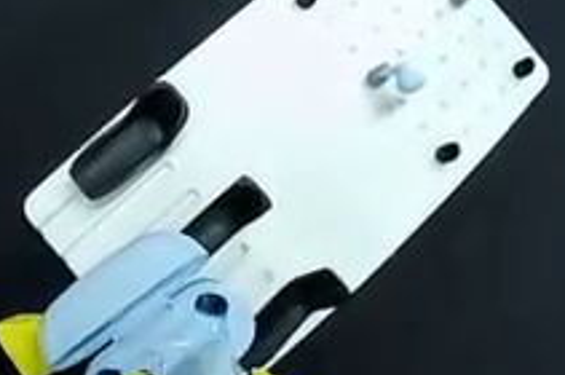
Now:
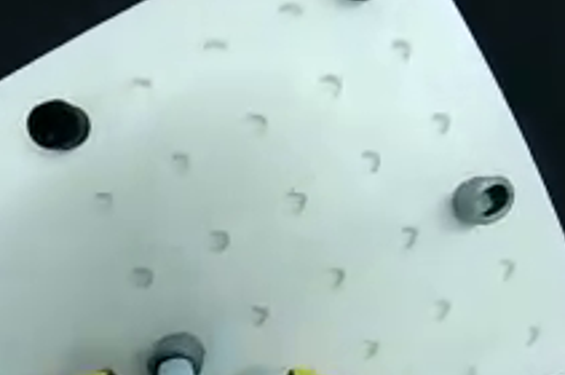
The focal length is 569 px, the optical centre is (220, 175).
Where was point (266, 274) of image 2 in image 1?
[403, 42]
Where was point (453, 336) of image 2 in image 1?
[477, 54]
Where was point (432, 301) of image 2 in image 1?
[464, 42]
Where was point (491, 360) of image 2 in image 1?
[495, 62]
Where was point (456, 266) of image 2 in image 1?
[467, 28]
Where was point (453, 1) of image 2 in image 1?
out of view
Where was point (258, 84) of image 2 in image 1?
out of view
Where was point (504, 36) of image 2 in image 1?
out of view
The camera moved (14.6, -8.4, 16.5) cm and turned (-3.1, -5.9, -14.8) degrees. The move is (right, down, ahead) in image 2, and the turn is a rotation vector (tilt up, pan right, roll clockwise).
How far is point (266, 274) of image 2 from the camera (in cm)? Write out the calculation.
Same point in image 1: (403, 42)
Lens distortion: too large to triangulate
Depth ~ 13.2 cm
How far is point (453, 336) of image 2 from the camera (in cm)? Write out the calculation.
Same point in image 1: (477, 54)
Lens distortion: too large to triangulate
Depth ~ 12.9 cm
